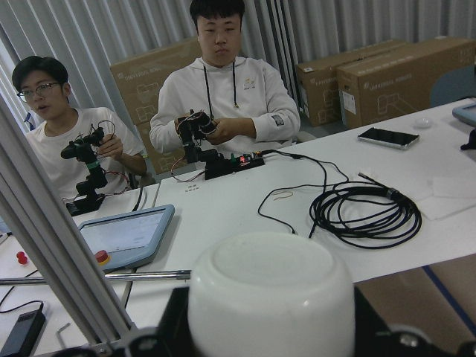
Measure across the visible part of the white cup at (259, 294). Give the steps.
True span ≈ 5.6 cm
Edge pixels: (190, 294), (352, 294)
Span in the image = 352 − 190 = 162 px
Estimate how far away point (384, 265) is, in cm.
64.2
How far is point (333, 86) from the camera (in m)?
2.91
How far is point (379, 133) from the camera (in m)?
1.06
